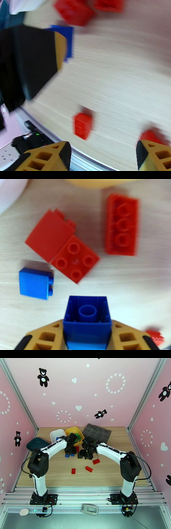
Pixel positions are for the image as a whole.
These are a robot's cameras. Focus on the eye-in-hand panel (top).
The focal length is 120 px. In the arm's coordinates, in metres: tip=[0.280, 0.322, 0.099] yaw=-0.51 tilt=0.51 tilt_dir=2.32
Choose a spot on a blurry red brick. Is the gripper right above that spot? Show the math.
Blurry red brick: at (152, 137)
Going straight down, the gripper lands at: (133, 103)
Error right in the image ~ 0.039 m
Error up in the image ~ -0.045 m
Image right, in the arm's axes = (cos(yaw), sin(yaw)) = (cos(-0.51), sin(-0.51)) = (0.873, -0.488)
Image up, in the arm's axes = (-sin(yaw), cos(yaw)) = (0.488, 0.873)
Move = error right * image right + error up * image up = 0.039 * (0.873, -0.488) + (-0.045) * (0.488, 0.873) = (0.012, -0.058) m
Target = tip + move = (0.280, 0.322) + (0.012, -0.058) = (0.292, 0.264) m
Length of the move = sqrt(0.012**2 + (-0.058)**2) = 0.059 m
Lined up (within 0.02 m)? 0.059 >= 0.02, so no
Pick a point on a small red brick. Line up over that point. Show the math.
Small red brick: at (82, 125)
Going straight down, the gripper lands at: (133, 103)
Error right in the image ~ -0.082 m
Error up in the image ~ -0.055 m
Image right, in the arm's axes = (cos(yaw), sin(yaw)) = (cos(-0.51), sin(-0.51)) = (0.873, -0.488)
Image up, in the arm's axes = (-sin(yaw), cos(yaw)) = (0.488, 0.873)
Move = error right * image right + error up * image up = -0.082 * (0.873, -0.488) + (-0.055) * (0.488, 0.873) = (-0.098, -0.008) m
Target = tip + move = (0.280, 0.322) + (-0.098, -0.008) = (0.182, 0.314) m
Length of the move = sqrt((-0.098)**2 + (-0.008)**2) = 0.098 m
Lined up already (within 0.02 m)? 0.098 >= 0.02, so no
